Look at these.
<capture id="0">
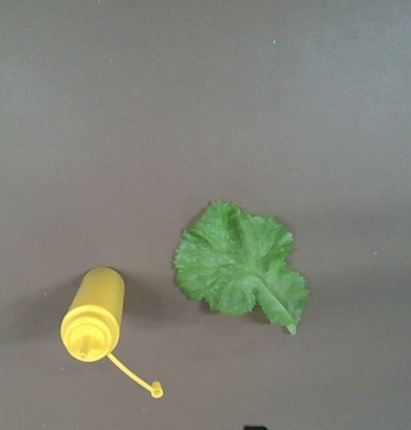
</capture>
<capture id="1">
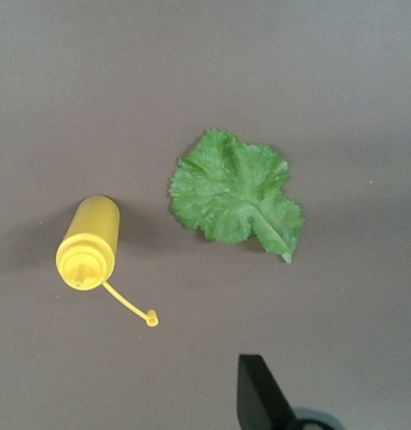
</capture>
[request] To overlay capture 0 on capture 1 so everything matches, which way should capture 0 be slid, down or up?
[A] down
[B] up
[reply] [B] up
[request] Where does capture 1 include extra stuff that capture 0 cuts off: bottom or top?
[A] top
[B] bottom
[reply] [B] bottom
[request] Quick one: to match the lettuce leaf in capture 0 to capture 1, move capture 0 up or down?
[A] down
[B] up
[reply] [B] up
